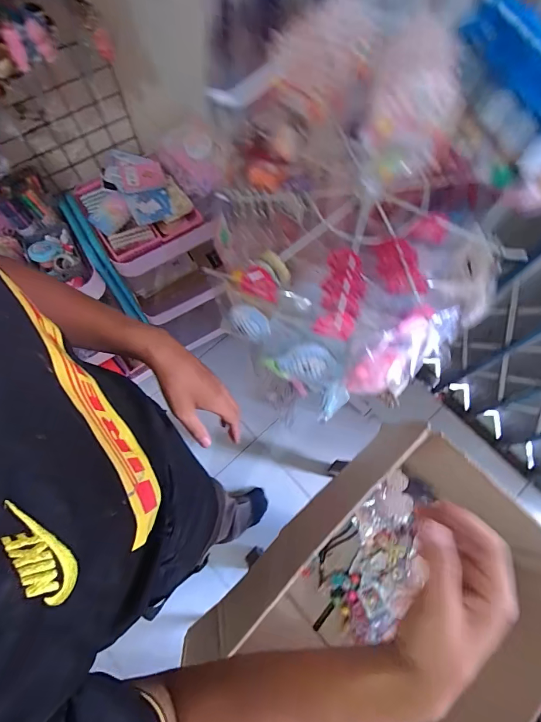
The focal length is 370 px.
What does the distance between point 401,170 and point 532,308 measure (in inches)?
31.59

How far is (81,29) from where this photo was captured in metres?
0.634

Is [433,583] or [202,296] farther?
[202,296]

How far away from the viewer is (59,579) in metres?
0.195

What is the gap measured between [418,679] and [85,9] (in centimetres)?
97.6

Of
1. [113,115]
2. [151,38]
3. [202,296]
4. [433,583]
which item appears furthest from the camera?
[202,296]

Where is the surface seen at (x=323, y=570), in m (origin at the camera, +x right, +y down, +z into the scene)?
(0.114, 0.452, 0.807)

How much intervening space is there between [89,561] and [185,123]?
0.914m

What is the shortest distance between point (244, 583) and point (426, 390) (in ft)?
3.620

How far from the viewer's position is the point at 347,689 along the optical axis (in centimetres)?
30.6

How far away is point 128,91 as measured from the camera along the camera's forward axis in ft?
2.677

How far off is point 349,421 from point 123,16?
1.206 meters

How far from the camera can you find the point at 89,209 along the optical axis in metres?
0.864

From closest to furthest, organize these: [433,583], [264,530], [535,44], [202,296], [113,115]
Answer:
[535,44], [433,583], [113,115], [202,296], [264,530]

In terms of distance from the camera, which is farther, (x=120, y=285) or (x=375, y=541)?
(x=120, y=285)

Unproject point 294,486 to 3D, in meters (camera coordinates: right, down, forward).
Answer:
(0.085, 0.446, 1.333)

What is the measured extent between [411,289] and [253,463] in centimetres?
103.7

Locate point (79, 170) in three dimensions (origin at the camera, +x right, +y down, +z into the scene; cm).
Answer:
(-45.1, -44.9, 88.1)

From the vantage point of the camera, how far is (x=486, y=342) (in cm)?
109.4

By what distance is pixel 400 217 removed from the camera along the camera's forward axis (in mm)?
479

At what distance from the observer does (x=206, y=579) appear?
1.205 metres

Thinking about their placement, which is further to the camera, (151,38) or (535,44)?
(151,38)

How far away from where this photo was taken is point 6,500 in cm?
19.2
